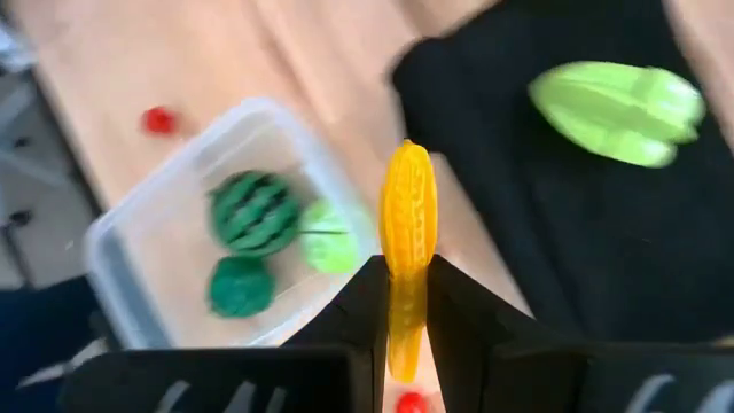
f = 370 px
Operator: If the picture were gradually cropped from its right side, which of the yellow toy corn cob at (x=408, y=217) or the striped green melon at (x=256, y=208) would survive longer?
Robot: the striped green melon
Operator: Which of the yellow toy corn cob at (x=408, y=217) or the striped green melon at (x=256, y=208) would come nearer the other if slid rightward in the camera's view?
Robot: the striped green melon
